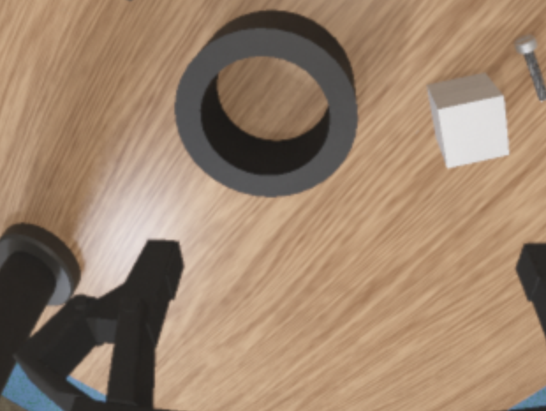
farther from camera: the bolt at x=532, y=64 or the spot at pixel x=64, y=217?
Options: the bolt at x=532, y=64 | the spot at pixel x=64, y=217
the spot at pixel x=64, y=217
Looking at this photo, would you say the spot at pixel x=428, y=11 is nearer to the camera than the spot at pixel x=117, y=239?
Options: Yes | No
Yes
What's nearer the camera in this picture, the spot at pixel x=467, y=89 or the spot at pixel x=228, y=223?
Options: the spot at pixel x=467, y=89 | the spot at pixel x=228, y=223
the spot at pixel x=467, y=89
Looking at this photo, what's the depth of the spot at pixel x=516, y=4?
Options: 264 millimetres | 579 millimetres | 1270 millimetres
264 millimetres
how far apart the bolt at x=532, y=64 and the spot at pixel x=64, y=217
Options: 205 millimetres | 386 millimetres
386 millimetres
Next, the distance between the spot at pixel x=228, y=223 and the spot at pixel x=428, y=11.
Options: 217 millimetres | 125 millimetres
217 millimetres
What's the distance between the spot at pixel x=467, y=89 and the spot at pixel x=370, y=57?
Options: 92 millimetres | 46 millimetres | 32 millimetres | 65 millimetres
65 millimetres
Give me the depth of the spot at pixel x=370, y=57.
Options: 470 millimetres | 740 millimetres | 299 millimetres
299 millimetres
